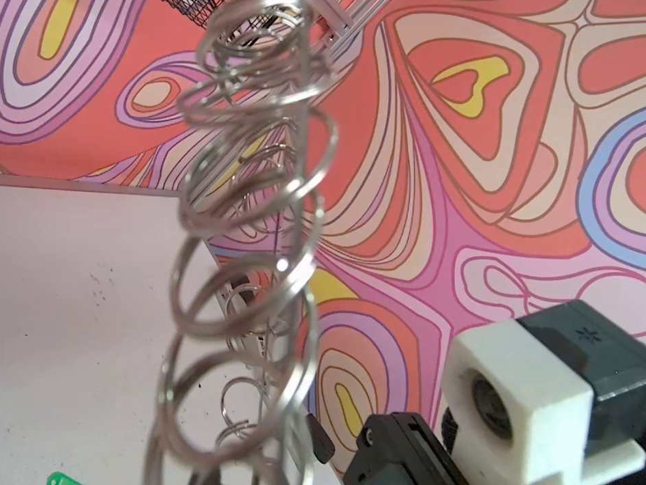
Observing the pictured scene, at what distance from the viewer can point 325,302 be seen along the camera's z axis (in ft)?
2.919

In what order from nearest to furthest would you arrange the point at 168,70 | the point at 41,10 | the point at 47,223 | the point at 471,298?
1. the point at 41,10
2. the point at 47,223
3. the point at 168,70
4. the point at 471,298

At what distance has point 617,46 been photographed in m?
0.717

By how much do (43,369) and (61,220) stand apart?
0.235 m

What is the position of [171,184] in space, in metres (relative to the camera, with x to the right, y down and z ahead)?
(-0.327, -0.116, 0.932)

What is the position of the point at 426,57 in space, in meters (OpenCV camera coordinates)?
(0.165, -0.296, 0.815)

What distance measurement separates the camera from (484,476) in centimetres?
18.4

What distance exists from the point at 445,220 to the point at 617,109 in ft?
0.855

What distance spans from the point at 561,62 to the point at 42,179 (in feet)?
2.594

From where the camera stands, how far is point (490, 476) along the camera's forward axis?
17.9cm

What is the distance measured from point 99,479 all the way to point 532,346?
0.477m

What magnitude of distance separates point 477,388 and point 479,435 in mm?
13

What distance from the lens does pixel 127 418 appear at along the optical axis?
1.729ft

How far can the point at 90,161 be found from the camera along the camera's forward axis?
707mm

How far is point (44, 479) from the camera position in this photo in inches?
16.27

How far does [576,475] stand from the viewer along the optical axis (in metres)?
0.150

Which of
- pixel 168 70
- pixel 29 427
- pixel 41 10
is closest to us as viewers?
pixel 29 427

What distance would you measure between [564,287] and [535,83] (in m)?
0.284

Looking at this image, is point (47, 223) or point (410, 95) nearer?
point (47, 223)

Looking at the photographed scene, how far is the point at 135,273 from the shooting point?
683mm

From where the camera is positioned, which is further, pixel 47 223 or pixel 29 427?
pixel 47 223

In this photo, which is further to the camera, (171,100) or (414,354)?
(414,354)

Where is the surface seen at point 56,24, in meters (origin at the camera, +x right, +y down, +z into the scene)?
(-0.319, -0.245, 0.488)
